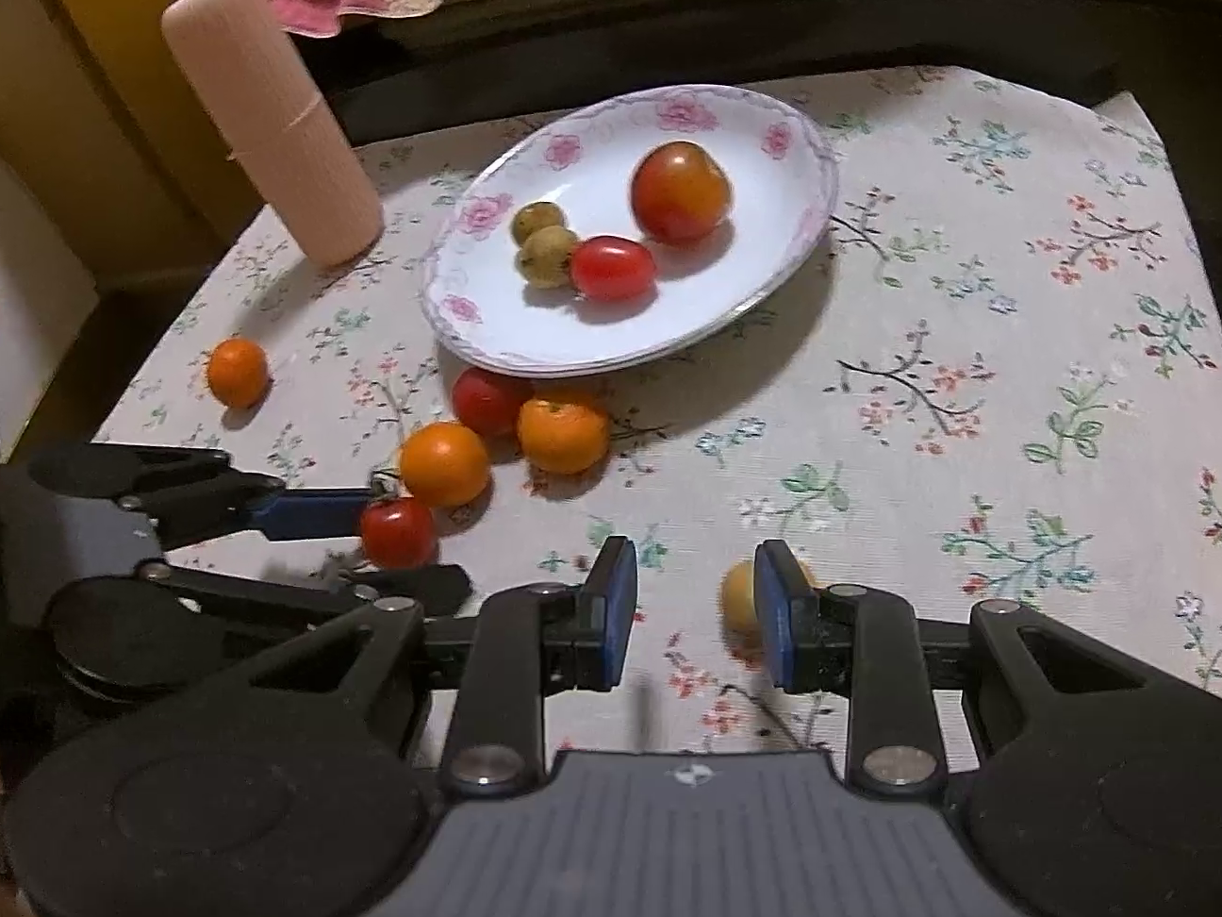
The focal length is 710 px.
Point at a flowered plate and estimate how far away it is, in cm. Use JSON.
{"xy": [777, 161], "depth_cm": 29.9}
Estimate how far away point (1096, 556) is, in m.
0.178
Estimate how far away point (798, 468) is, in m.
0.226
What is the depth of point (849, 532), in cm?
20.8
